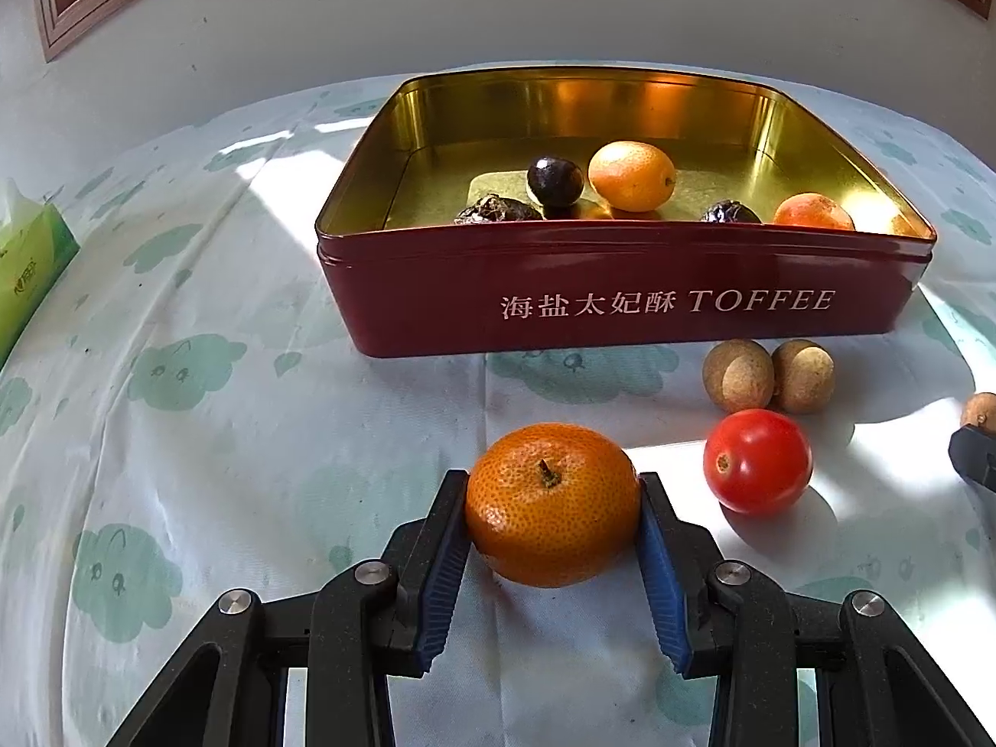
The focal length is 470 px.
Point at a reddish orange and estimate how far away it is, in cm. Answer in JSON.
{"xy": [554, 493], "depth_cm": 9.6}
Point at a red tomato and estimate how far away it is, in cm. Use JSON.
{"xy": [758, 456], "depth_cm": 11.0}
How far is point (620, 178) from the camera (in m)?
0.200
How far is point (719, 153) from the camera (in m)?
0.273
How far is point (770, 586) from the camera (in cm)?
6.9
